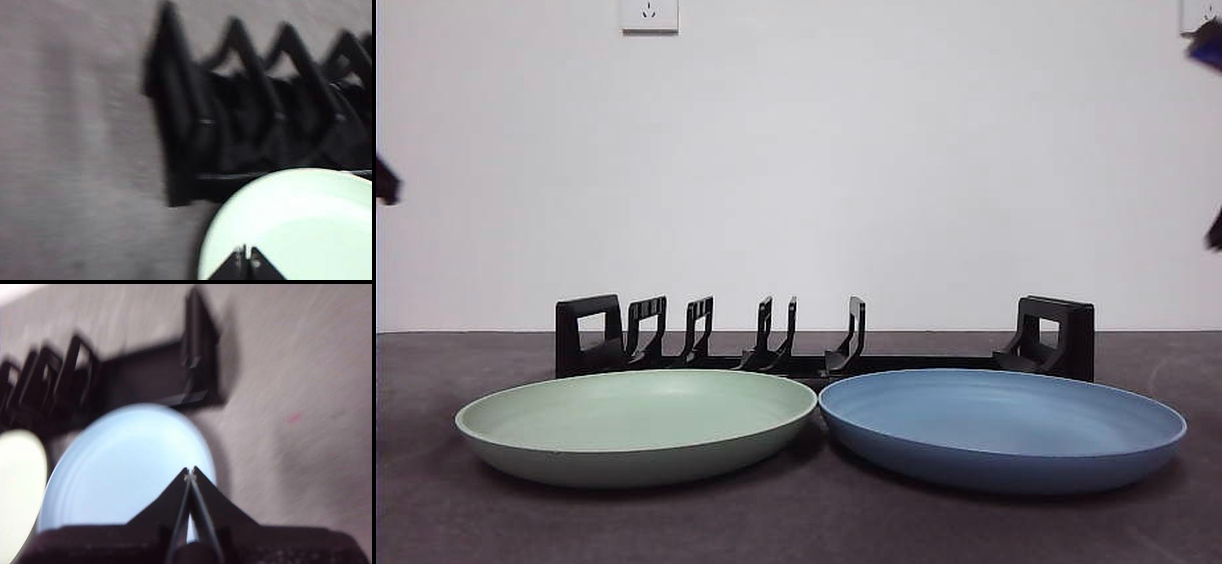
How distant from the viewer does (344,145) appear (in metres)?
0.37

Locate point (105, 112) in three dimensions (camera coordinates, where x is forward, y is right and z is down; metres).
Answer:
(0.376, -0.059, -0.020)

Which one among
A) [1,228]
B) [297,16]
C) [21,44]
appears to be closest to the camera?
[1,228]

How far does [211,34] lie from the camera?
48.2 cm

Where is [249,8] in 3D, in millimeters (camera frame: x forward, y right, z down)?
(534, 69, -141)

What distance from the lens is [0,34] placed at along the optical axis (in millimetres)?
408

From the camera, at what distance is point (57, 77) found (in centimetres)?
39.0

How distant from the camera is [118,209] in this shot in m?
0.32

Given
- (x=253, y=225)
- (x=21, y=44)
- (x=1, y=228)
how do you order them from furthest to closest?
(x=21, y=44) → (x=253, y=225) → (x=1, y=228)

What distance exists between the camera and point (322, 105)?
1.064ft

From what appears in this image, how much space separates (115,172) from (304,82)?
0.478ft

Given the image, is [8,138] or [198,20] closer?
[8,138]

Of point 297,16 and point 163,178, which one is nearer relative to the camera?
point 163,178

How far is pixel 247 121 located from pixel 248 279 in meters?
0.26

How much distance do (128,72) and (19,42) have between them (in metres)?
0.08

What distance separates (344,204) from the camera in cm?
35.0

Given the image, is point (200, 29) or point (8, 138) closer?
point (8, 138)

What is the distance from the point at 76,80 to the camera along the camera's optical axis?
39.4 cm

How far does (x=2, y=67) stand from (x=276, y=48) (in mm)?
203

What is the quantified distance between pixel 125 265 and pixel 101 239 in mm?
22

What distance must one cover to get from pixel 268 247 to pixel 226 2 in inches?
11.84

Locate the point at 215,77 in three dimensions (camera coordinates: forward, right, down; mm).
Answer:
(385, 22, -48)

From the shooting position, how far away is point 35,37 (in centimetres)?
41.6
